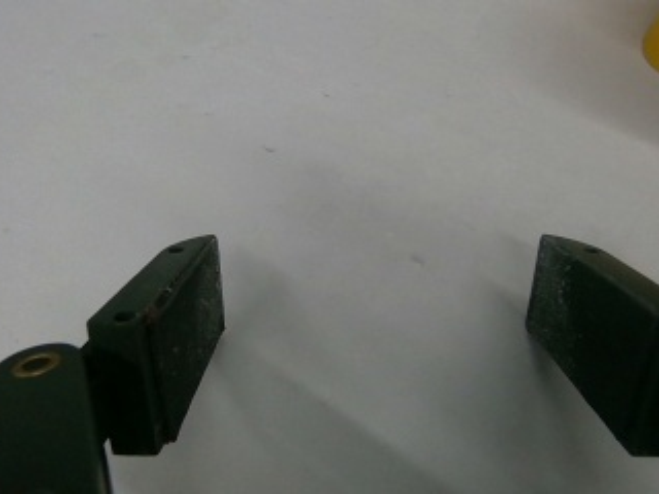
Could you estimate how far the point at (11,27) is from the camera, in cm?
Roughly 17.0cm.
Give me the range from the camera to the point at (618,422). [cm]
Roughly 6.8cm.
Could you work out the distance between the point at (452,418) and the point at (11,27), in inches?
Roughly 8.0in.
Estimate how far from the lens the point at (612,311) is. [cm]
Roughly 7.0cm.
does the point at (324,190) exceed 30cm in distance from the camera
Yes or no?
No.
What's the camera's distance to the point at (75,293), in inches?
Roughly 4.6in.
